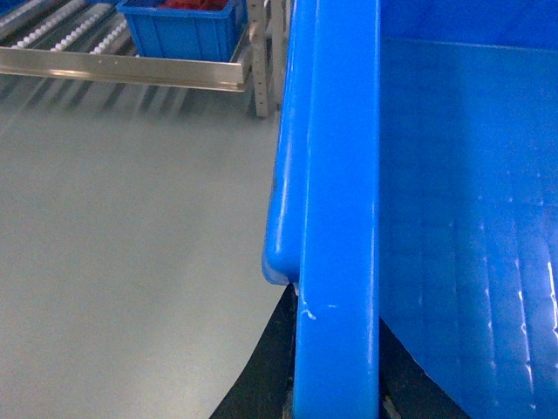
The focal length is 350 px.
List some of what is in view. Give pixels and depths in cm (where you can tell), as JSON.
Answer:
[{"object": "roller rack", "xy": [112, 65]}, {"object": "smaller blue tray", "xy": [182, 30], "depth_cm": 110.8}, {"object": "box", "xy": [453, 218], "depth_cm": 23.5}]

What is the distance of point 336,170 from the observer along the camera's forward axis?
0.070m

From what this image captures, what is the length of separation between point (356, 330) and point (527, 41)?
30.6cm

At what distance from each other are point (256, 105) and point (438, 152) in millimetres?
1273

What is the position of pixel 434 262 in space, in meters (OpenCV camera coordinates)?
(0.095, 0.030, 0.227)

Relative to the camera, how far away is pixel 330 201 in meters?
0.069

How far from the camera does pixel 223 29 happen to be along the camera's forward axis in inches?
42.96

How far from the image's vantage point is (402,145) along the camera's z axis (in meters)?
0.251

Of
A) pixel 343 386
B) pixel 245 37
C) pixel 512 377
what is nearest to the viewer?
pixel 343 386

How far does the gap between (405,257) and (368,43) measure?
0.174 meters

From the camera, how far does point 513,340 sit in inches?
8.44

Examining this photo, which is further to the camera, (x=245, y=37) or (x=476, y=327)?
(x=245, y=37)

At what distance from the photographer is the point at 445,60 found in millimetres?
272

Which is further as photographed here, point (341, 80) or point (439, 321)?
point (439, 321)

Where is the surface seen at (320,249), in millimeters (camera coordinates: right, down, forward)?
(6, 6, 67)

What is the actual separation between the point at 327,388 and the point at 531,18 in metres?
0.302

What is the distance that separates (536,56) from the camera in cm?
27.2

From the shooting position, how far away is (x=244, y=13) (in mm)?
1255
